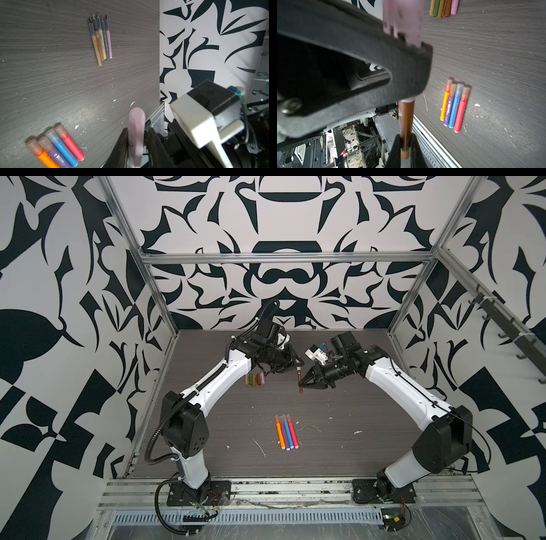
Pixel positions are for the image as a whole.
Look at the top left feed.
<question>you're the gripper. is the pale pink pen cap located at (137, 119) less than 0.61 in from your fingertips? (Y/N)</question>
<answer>N</answer>
